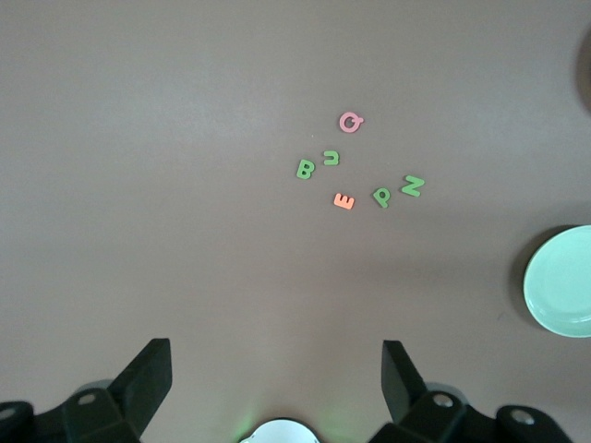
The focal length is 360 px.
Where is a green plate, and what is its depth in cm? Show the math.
Pixel: (557, 281)
Edge pixels: (557, 235), (557, 333)
Apparent span = 333 − 235 = 98 px
True span ≈ 17.2 cm
Distance from the camera = focal length × true span ÷ apparent span = 360 × 17.2 ÷ 98 = 63.2 cm
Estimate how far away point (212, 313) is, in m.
0.681
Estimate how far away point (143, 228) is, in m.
0.658
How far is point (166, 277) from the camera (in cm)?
67.3
